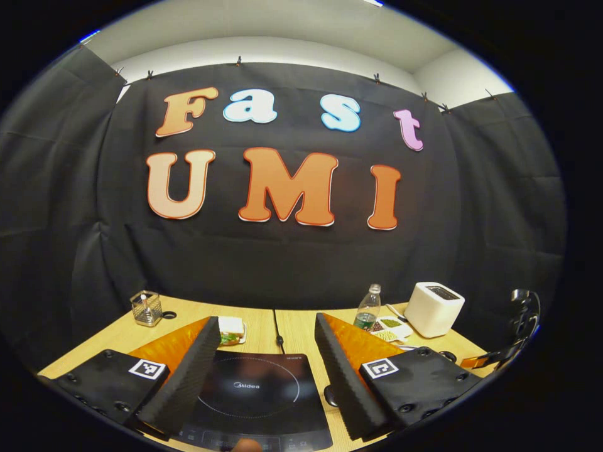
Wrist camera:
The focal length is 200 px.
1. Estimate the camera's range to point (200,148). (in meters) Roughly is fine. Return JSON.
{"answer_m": 0.66}
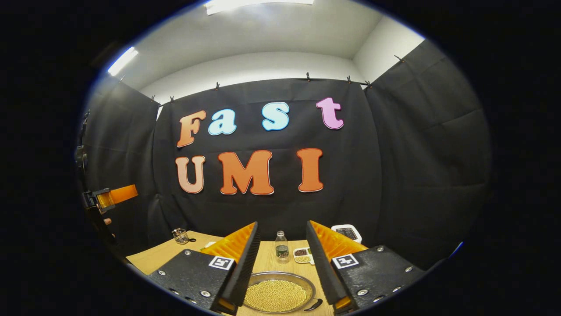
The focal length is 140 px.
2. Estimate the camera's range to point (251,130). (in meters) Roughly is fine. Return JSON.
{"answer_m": 0.88}
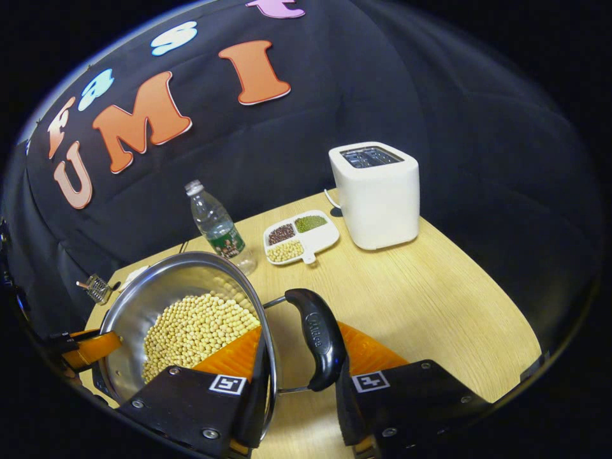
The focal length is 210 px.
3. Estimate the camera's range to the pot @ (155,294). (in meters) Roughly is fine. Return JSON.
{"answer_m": 0.20}
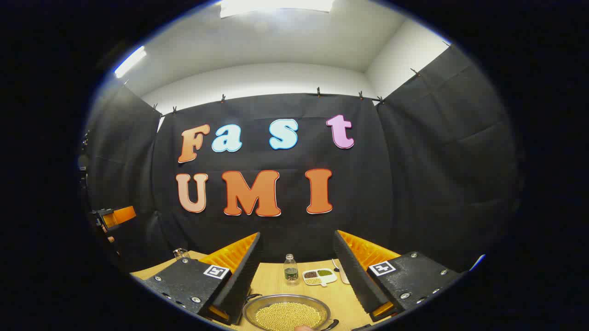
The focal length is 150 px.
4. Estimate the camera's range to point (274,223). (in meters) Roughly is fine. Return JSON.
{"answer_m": 0.81}
